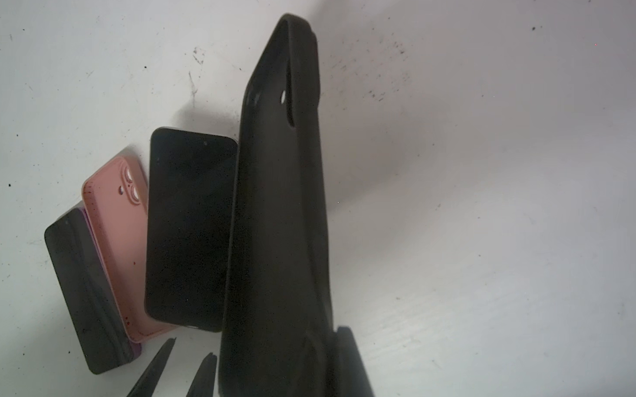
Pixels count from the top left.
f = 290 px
How far away from the viewer does pixel (459, 395) sit?

Roughly 19.1 centimetres from the viewpoint.

Say the depth of pixel (173, 211).

It's about 24.0 centimetres away.

Along the viewing direction, how far away is pixel (102, 157)?

Estimated at 28.8 centimetres.

